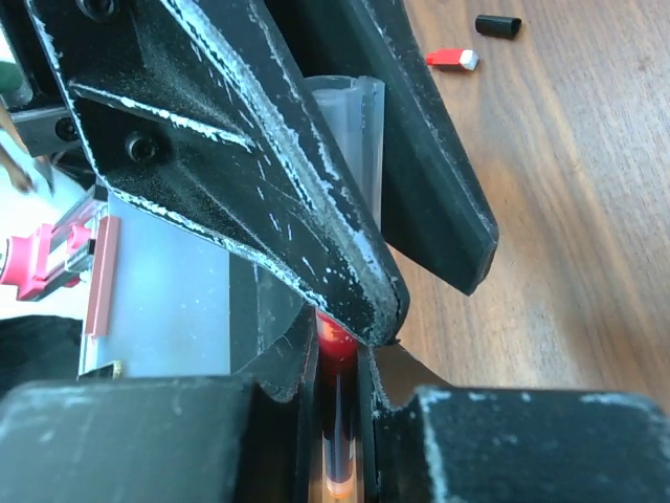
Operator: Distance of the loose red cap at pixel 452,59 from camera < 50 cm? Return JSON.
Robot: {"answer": true}
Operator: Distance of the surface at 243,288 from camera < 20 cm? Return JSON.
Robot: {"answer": false}
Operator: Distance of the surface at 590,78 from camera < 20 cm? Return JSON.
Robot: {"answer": false}
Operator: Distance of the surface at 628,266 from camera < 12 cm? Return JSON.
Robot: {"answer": false}
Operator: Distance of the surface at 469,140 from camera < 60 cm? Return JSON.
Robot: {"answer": true}
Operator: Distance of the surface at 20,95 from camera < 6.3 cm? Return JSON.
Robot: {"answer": false}
